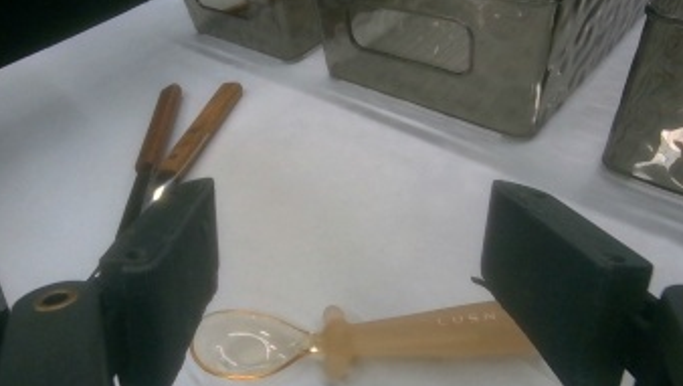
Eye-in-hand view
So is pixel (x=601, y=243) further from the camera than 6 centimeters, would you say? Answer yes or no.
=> Yes.
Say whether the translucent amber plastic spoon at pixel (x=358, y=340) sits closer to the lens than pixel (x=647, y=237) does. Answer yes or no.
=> Yes.
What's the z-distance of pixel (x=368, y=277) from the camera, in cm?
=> 19.5 centimeters.
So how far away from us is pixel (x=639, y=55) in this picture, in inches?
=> 6.8 inches.
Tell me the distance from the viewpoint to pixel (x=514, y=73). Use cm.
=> 21.6 centimeters.
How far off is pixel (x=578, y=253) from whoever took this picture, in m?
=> 0.074 meters.
